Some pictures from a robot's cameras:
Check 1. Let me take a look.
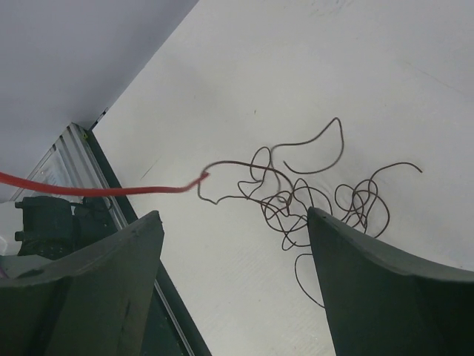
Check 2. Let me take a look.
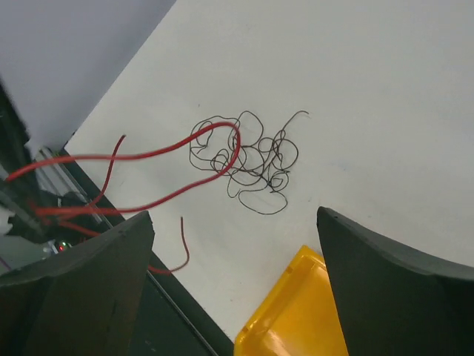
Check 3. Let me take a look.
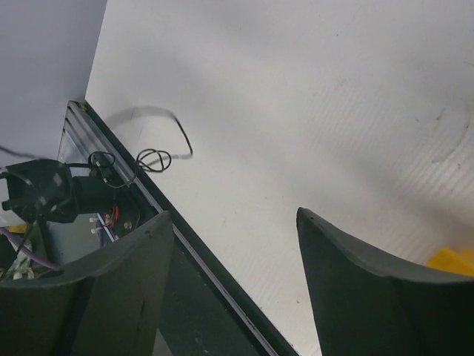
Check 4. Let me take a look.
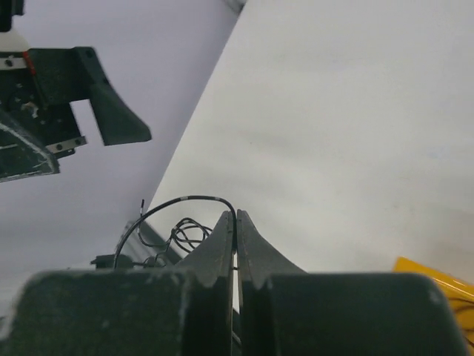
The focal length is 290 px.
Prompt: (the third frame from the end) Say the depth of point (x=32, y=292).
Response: 6.2 cm

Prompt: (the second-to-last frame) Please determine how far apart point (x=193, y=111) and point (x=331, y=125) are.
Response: 18.7 cm

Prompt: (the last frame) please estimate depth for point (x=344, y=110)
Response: 43.7 cm

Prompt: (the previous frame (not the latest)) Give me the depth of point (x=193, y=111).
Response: 36.8 cm

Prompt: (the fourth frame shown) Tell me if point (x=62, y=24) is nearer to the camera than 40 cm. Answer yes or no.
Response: no

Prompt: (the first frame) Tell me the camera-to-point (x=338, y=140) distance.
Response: 37.6 cm

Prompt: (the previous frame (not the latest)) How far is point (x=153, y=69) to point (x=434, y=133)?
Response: 37.8 cm

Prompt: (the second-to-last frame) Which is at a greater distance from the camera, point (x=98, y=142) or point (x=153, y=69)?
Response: point (x=98, y=142)

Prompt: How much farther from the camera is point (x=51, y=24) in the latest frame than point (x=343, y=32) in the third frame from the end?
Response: 12.7 cm

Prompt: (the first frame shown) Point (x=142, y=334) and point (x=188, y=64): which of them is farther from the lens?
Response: point (x=188, y=64)

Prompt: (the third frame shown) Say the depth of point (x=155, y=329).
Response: 11.3 cm

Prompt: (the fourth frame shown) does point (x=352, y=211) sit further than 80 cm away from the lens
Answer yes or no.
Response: no

